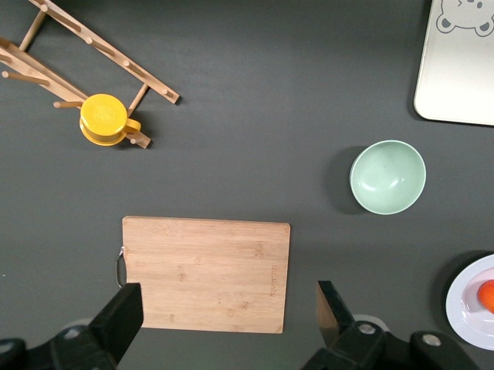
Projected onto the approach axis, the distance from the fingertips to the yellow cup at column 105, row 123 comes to 12.4in.
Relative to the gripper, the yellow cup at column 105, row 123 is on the left.
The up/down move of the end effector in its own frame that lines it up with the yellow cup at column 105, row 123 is 5.4in up.
